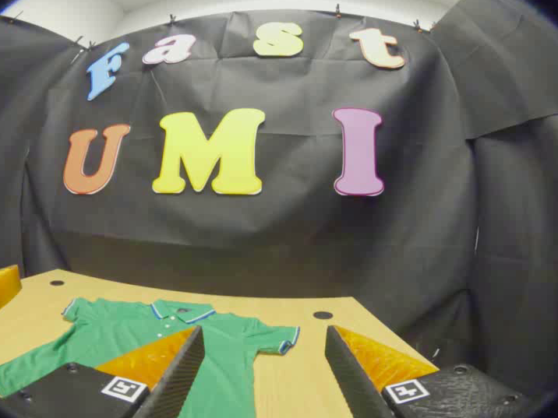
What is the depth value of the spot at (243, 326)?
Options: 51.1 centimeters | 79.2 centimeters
51.1 centimeters
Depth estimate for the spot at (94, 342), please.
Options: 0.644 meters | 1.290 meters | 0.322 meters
0.322 meters
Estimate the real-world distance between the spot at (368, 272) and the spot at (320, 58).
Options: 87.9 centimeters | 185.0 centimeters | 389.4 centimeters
87.9 centimeters
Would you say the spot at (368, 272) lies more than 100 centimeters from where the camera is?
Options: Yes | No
No
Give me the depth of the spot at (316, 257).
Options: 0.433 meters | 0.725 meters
0.725 meters
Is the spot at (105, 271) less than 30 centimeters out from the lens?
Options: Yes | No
No
